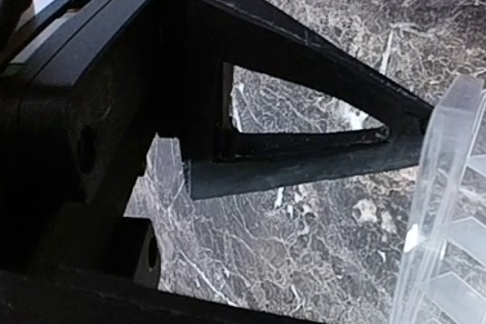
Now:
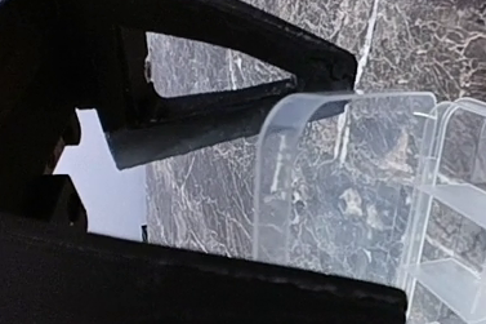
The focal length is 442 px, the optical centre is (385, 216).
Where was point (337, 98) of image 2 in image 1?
moved
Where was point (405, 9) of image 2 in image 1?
[418, 46]
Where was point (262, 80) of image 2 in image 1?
[268, 104]
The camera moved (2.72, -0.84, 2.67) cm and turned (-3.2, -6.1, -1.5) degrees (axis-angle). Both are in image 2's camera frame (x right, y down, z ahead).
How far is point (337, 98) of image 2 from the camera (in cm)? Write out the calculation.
In image 1: it moved, so can't triangulate
Estimated depth ≈ 10.8 cm
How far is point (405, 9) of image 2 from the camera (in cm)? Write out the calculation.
In image 1: (418, 46)
Lens distortion: too large to triangulate
Estimated depth ≈ 14.2 cm
